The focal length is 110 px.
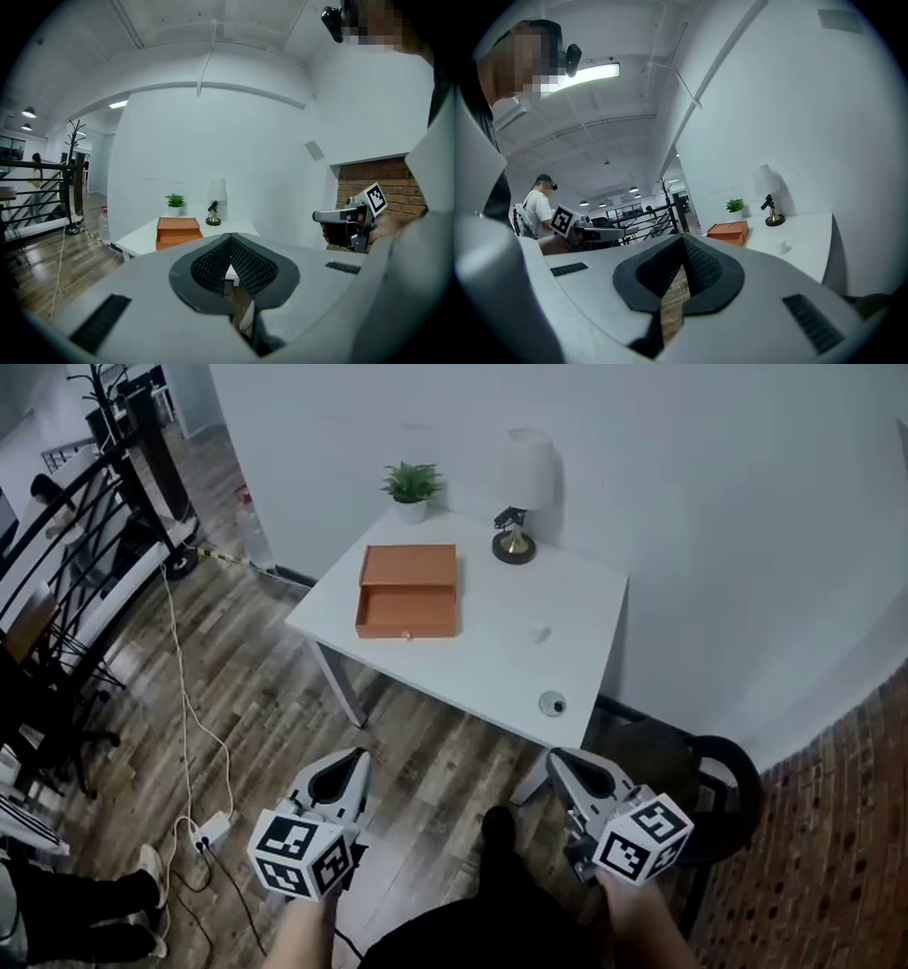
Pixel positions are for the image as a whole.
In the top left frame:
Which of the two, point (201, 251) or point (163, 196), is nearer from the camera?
point (201, 251)

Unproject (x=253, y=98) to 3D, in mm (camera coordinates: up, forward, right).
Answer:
(918, 996, 303)

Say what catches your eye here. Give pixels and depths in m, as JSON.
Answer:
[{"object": "box", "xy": [177, 231], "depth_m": 0.558}]

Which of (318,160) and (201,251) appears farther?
(318,160)

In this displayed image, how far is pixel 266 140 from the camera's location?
99.6 cm

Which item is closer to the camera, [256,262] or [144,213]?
[256,262]

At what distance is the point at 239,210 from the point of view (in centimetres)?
98.3

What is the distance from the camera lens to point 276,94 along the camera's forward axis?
95.2cm

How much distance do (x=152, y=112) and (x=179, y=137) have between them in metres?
0.51

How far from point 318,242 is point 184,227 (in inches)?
53.34

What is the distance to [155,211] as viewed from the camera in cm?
95.7

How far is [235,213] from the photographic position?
0.98 meters

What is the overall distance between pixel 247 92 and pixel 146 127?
3.914 ft

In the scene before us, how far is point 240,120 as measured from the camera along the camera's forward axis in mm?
988

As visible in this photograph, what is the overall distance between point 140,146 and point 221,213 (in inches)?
44.06

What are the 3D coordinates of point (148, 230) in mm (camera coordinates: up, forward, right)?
(-310, 546, -494)

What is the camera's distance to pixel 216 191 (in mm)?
821

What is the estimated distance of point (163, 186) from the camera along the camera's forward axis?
0.96 m
